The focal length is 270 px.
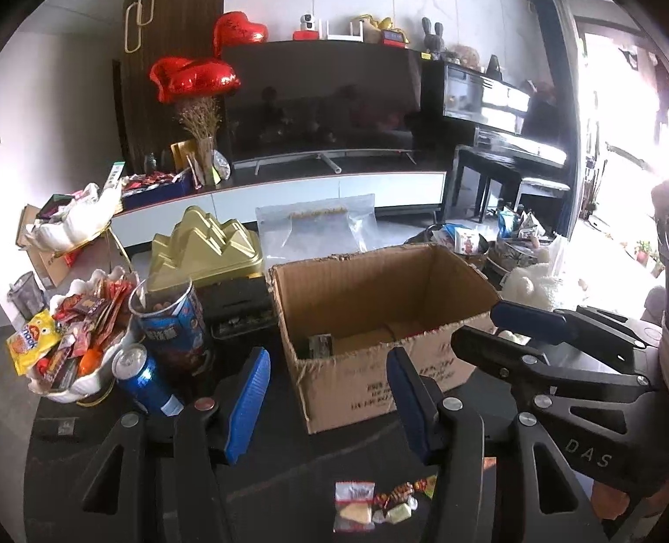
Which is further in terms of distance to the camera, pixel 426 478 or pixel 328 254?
pixel 328 254

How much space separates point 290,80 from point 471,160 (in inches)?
55.33

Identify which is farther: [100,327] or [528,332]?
[100,327]

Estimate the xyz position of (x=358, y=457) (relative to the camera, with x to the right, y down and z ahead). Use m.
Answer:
(0.030, 0.216, 0.256)

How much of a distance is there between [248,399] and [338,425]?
23.9 cm

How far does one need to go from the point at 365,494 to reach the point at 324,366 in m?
0.171

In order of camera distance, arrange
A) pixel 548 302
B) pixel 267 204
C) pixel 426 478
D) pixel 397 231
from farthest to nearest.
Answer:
pixel 397 231 → pixel 267 204 → pixel 548 302 → pixel 426 478

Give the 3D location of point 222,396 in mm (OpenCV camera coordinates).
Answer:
(-39, 43, 80)

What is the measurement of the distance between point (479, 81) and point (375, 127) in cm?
83.0

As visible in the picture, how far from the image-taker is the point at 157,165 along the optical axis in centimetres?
126.7

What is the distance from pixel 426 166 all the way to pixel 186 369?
1.587 meters

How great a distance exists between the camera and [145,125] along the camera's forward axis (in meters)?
1.131

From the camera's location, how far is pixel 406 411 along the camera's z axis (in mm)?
85

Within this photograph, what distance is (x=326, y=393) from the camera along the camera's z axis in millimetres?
222

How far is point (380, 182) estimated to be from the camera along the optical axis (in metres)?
1.376

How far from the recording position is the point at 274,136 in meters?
1.369

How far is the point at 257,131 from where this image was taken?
1322 mm

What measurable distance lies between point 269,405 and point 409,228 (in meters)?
1.491

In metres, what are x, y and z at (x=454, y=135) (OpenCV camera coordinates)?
(0.702, -0.803, 1.320)

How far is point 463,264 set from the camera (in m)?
0.316

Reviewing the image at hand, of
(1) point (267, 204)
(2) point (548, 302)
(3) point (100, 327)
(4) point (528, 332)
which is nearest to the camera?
(4) point (528, 332)

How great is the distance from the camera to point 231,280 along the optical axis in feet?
1.290

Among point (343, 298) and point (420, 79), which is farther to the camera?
point (420, 79)
